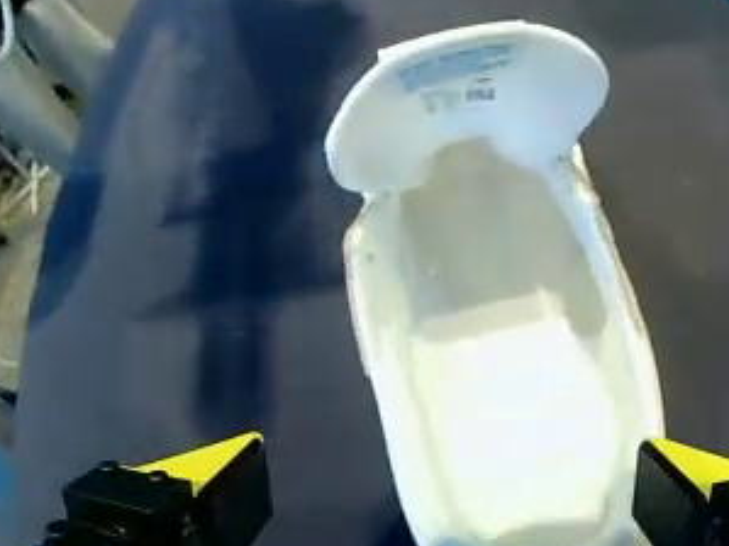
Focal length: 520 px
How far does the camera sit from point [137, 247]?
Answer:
35.5cm
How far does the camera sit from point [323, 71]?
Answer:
38.5cm
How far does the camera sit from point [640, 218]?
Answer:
24.7cm
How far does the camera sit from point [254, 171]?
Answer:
35.1cm
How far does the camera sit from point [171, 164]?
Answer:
38.8cm
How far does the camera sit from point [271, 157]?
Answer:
35.3cm
